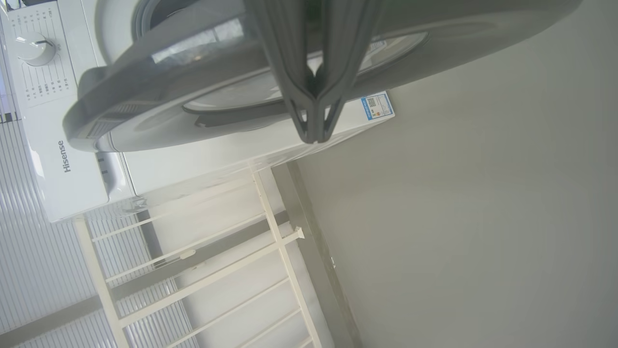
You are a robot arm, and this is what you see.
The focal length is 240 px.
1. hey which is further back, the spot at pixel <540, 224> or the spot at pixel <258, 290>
The spot at pixel <258, 290>
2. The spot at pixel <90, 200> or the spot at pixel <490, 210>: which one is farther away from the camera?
The spot at pixel <490, 210>
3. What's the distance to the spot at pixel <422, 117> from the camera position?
About 65.3 cm
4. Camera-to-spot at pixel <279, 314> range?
About 103.6 cm
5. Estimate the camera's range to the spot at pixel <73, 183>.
About 35.0 cm
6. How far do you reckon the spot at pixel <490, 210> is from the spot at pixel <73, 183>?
About 85.4 cm
